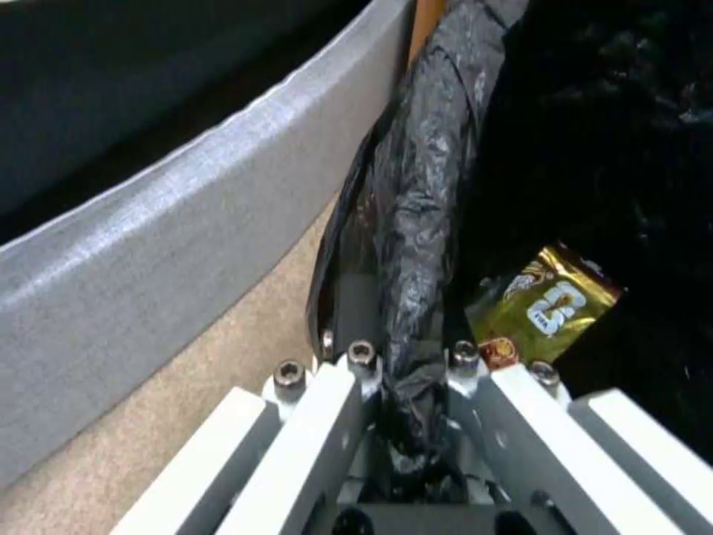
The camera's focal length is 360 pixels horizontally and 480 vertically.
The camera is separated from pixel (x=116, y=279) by 34.9 centimeters.
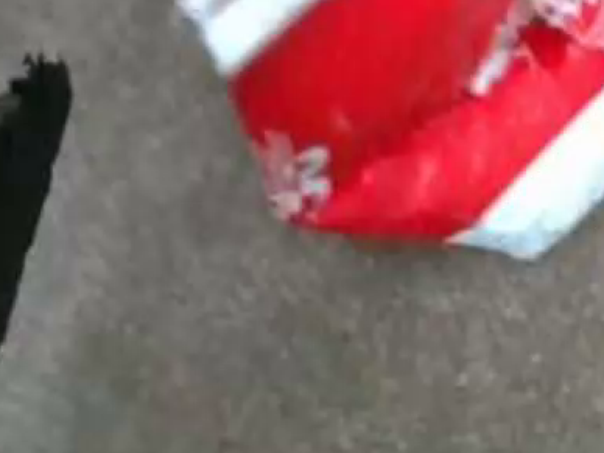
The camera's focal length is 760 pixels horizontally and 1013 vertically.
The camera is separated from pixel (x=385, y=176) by 16.6 centimeters.
